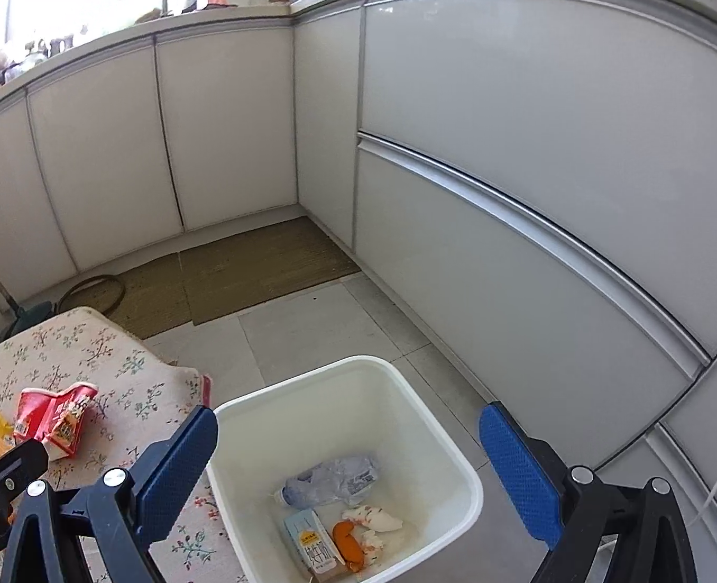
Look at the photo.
shallower of point x=379, y=454 and point x=310, y=406: point x=310, y=406
measured depth of point x=88, y=417 (cm): 26.8
distance between point x=284, y=211 and point x=286, y=490 (cm): 93.1
point x=284, y=211 vs point x=92, y=445 depth delta (cm): 89.0
